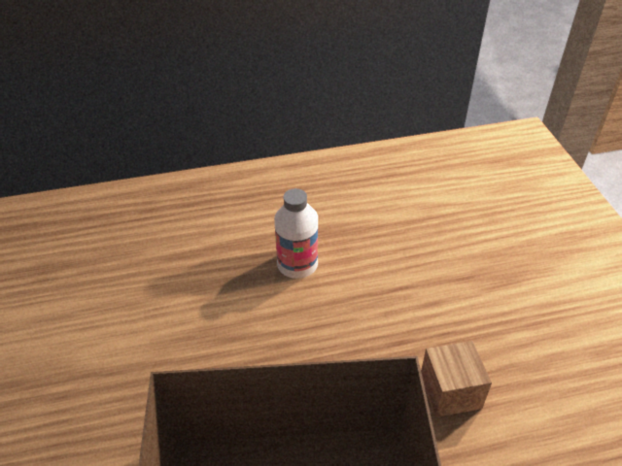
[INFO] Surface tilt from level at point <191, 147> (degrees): 90 deg
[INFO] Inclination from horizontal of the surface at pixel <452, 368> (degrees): 0 deg
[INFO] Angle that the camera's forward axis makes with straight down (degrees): 44 deg
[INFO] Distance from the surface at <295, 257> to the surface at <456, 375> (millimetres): 260 mm
